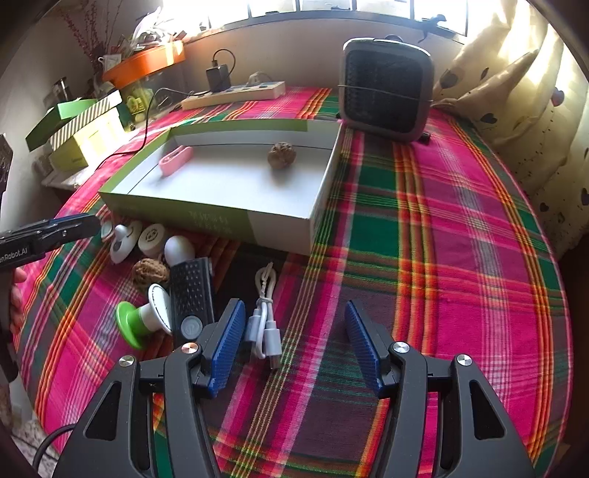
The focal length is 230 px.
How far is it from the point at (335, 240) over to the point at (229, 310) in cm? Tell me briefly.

roughly 8.9cm

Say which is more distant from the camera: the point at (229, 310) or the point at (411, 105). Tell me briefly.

The point at (411, 105) is more distant.

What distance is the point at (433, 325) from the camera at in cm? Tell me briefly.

Estimated at 11.3cm.

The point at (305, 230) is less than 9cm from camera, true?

no

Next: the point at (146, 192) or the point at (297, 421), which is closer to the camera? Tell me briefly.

I'd say the point at (297, 421).

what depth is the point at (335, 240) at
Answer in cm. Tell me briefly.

The depth is 15.8cm.

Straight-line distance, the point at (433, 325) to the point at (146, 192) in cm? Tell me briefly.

Best guess: 29.7cm.

